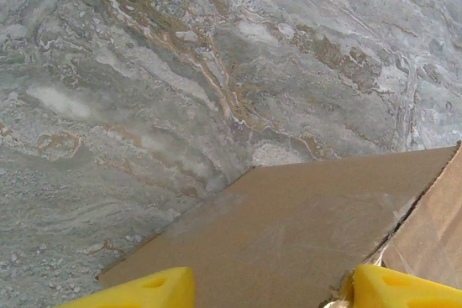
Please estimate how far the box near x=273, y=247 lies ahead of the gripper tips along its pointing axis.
About 28 mm.
